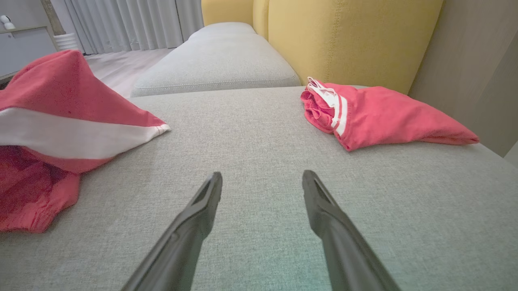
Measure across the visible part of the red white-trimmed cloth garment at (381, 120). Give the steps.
Real span ≈ 21.7 cm
Opposite edges: (305, 111), (473, 133)
Span in pixels = √((473 − 305)² + (133 − 111)²) = 169 px
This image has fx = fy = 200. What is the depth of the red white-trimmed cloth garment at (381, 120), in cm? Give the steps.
Depth = focal length × real span / span in pixels = 200 × 21.7 / 169 = 25.7 cm
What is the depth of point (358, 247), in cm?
6.3
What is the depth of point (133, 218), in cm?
16.8
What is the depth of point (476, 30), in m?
0.423
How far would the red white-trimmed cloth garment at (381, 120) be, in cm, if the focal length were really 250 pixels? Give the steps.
Depth = focal length × real span / span in pixels = 250 × 21.7 / 169 = 32.1 cm
